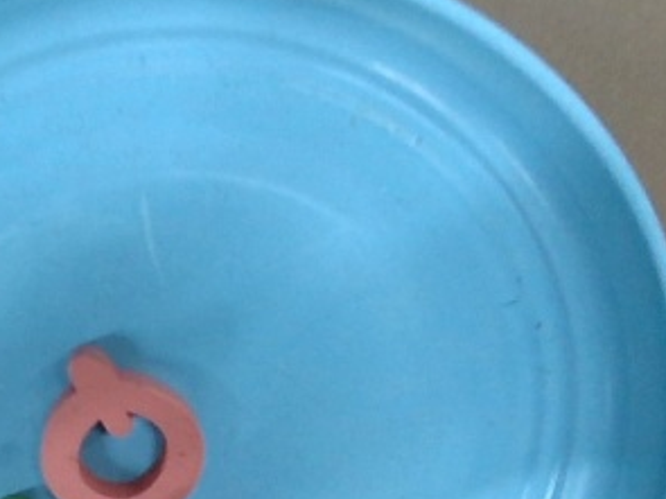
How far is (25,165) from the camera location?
15.9cm

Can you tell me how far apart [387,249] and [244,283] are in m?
0.029

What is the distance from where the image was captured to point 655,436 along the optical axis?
0.181m

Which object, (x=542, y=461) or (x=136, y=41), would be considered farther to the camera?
(x=542, y=461)

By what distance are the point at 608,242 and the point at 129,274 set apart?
9.1 cm

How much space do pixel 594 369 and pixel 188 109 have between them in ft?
0.321

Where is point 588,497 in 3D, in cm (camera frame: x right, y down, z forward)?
(5.4, 5.3, 19.1)

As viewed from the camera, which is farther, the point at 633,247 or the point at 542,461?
the point at 542,461

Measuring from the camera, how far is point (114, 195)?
0.165 m

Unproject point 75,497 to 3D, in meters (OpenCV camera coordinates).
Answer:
(-0.052, 0.050, 0.168)

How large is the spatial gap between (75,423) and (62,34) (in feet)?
0.238

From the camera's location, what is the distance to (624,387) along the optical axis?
7.25 inches

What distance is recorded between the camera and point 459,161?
0.572 ft

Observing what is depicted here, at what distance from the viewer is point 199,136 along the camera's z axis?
16.6 cm

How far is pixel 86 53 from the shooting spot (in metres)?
0.154

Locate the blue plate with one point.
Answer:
(159, 118)

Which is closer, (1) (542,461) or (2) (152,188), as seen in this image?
(2) (152,188)

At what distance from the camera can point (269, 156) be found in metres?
0.170
